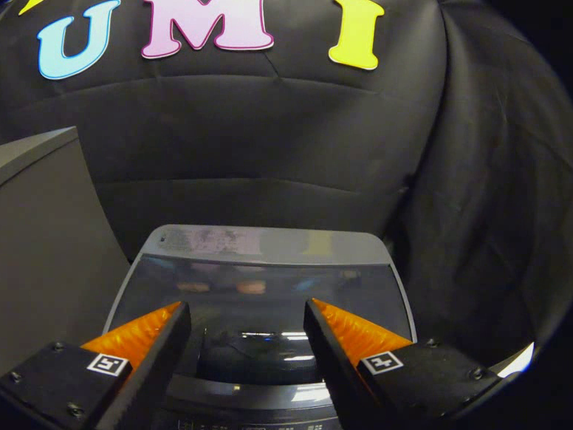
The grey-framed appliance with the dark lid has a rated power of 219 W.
Estimate the true distance between the point at (204, 153) and the small square black-and-white marker at (108, 363). 645 millimeters.
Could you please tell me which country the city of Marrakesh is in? Morocco
please estimate depth for the point at (309, 72) 518 millimeters.
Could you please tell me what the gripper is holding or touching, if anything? The gripper does not appear to be holding anything.
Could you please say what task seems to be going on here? Possibly approaching the dark-lidded appliance
which is nearer, the small square black-and-white marker at (108, 363) or the point at (411, 224) The small square black-and-white marker at (108, 363).
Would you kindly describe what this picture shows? A gripper with two orange-lined fingers faces a grey-framed appliance with a dark glossy lid, in front of a black cloth backdrop with colourful letters on it.
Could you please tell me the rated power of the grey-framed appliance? 219 W
